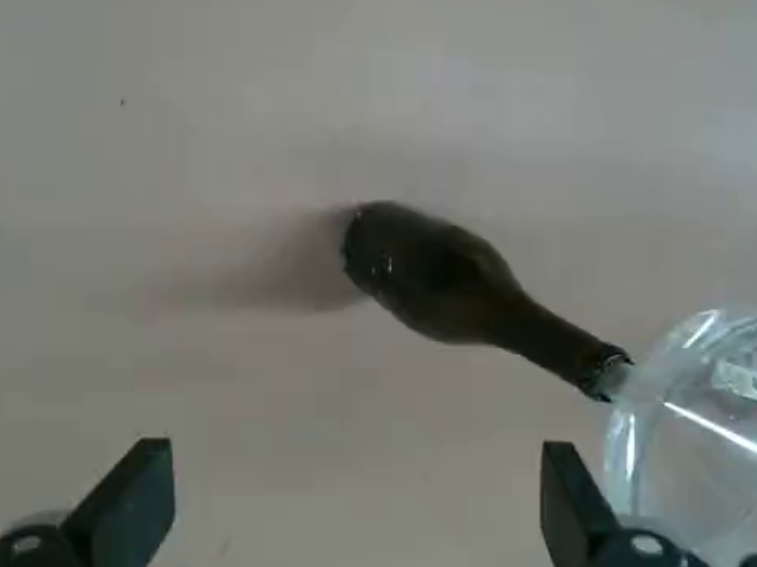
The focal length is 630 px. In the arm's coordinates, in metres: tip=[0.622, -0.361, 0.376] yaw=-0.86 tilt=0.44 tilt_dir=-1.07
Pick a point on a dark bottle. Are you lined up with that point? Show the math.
Dark bottle: at (435, 274)
Spot straight below the gripper: (188, 218)
Error right in the image ≈ 0.145 m
Error up in the image ≈ -0.027 m
Image right, in the arm's axes = (cos(yaw), sin(yaw)) = (cos(-0.86), sin(-0.86)) = (0.652, -0.758)
Image up, in the arm's axes = (-sin(yaw), cos(yaw)) = (0.758, 0.652)
Move = error right × image right + error up × image up = 0.145 × (0.652, -0.758) + (-0.027) × (0.758, 0.652) = (0.074, -0.128) m
Target = tip + move = (0.622, -0.361) + (0.074, -0.128) = (0.696, -0.489) m
Distance to move = √(0.074² + (-0.128)²) = 0.148 m
Lined up (within 0.02 m)? 0.148 ≥ 0.02, so no
